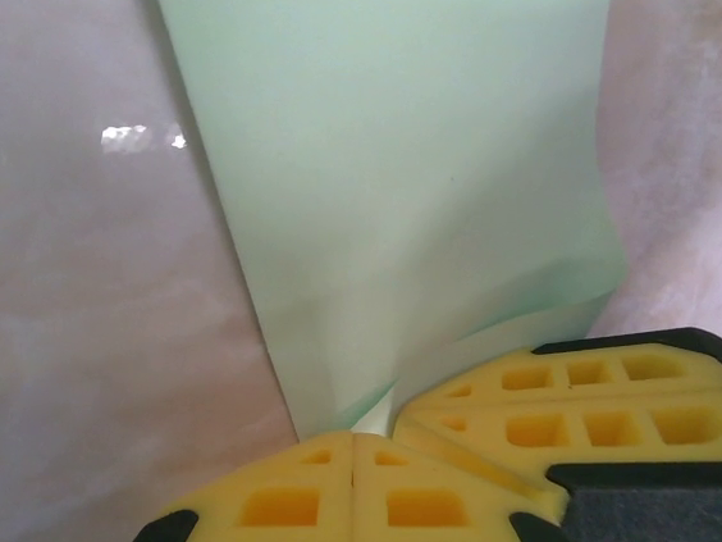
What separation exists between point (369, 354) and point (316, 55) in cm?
5.5

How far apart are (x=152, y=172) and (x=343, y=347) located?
47 mm

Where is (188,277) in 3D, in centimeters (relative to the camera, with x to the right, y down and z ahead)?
(-2.6, 0.1, 7.5)

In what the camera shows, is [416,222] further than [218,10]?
Yes

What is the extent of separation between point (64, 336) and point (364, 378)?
0.055 metres

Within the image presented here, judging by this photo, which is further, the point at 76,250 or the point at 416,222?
the point at 416,222

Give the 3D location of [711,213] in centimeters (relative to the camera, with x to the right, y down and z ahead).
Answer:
(12.4, -2.0, 18.0)

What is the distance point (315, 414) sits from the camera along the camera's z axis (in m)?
0.097

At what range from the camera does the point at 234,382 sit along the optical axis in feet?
0.277

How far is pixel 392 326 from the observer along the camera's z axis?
0.102 metres

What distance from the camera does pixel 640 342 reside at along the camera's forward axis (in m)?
0.108

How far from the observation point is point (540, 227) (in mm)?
122

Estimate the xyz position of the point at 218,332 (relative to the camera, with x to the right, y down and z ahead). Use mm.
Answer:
(-23, 10, 80)

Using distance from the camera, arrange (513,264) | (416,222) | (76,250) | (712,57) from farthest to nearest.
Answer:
(712,57) → (513,264) → (416,222) → (76,250)

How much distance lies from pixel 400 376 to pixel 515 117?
0.196ft

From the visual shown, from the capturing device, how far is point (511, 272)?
0.120 m

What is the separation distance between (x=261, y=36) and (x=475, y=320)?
0.076 metres

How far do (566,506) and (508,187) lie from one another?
0.216ft

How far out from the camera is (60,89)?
59 mm

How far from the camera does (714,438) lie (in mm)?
79

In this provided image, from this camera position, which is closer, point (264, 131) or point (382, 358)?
point (264, 131)

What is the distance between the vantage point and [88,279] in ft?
0.220

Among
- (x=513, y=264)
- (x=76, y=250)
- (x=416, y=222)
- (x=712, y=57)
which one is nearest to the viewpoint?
(x=76, y=250)
